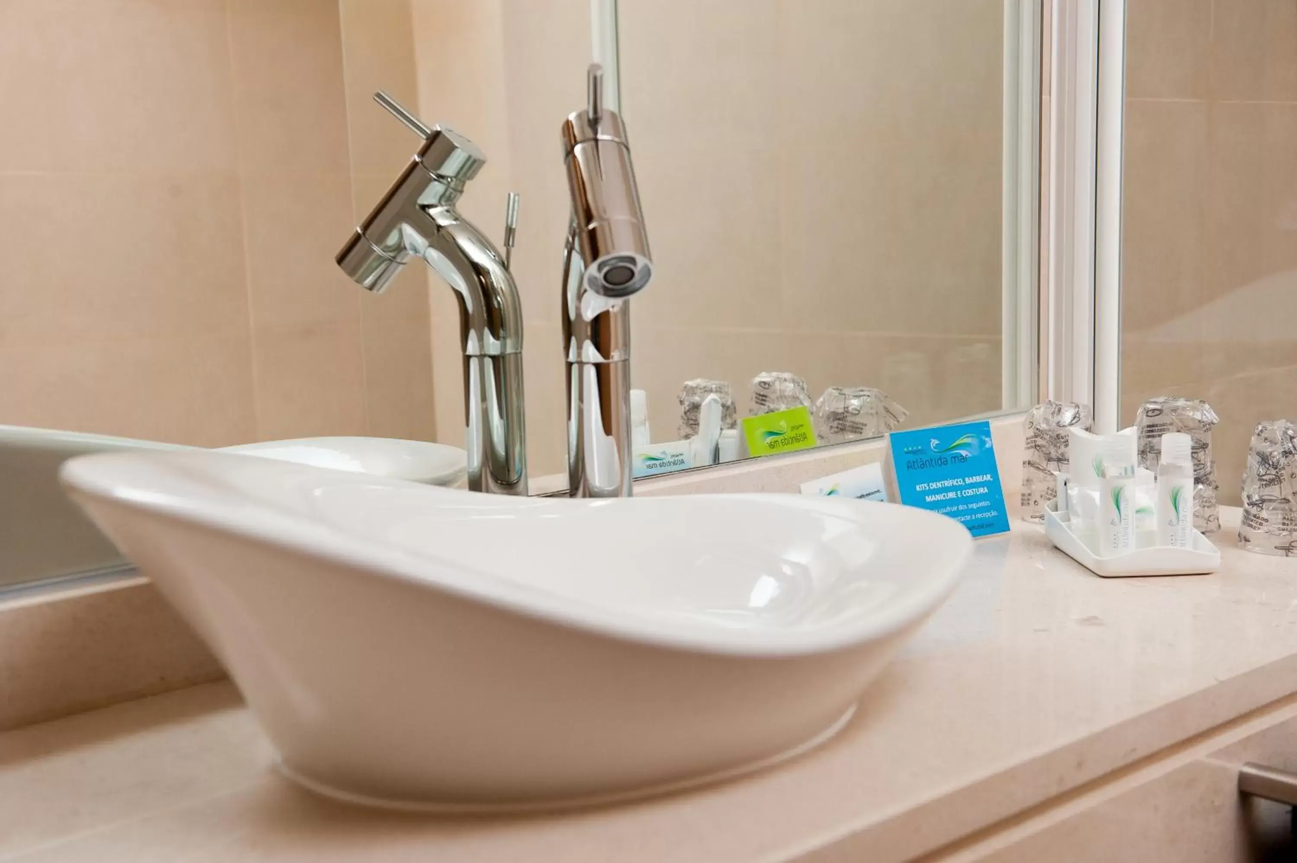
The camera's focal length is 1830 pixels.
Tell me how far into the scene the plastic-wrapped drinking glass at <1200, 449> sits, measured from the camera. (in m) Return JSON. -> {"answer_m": 1.416}
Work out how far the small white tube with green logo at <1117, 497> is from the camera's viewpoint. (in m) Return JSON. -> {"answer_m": 1.291}
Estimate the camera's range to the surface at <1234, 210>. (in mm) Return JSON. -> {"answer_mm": 1720}
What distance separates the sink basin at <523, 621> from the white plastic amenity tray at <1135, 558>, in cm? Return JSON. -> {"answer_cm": 57.5}
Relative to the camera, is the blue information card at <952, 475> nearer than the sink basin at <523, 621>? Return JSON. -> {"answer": false}
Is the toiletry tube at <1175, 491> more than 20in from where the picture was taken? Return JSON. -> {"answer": true}
